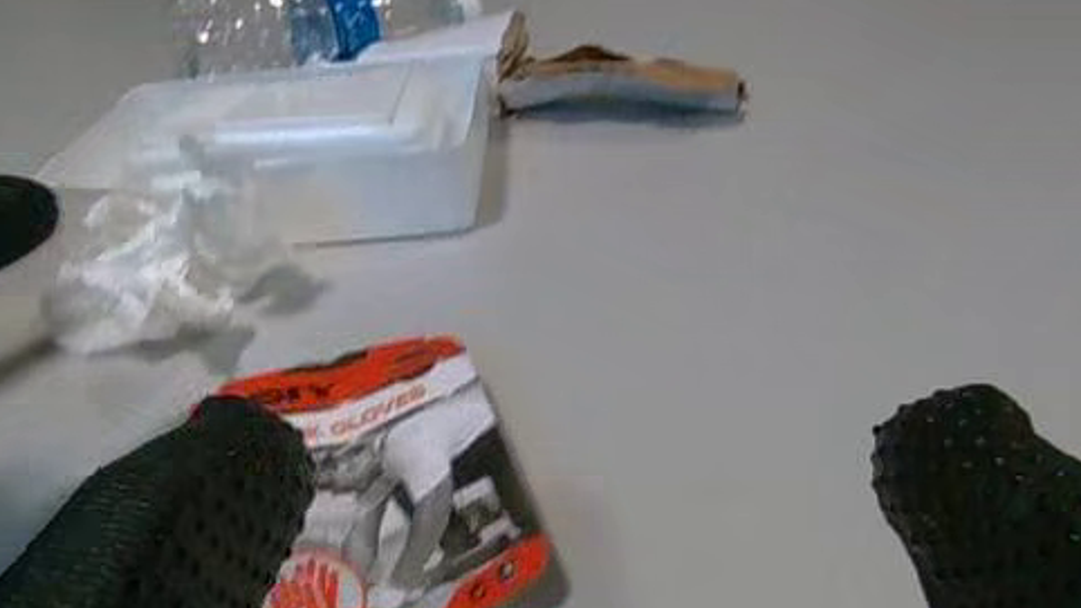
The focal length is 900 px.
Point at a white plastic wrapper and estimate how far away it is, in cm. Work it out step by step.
Pixel: (160, 265)
Opposite edges: (58, 277), (274, 237)
Apparent span = √((274 − 58)² + (277 − 237)²) = 220 px
True span ≈ 6.8 cm
Distance = focal length × true span ÷ apparent span = 900 × 6.8 ÷ 220 = 27.8 cm
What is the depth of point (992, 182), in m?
0.29
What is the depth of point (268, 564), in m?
0.09
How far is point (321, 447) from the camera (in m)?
0.21
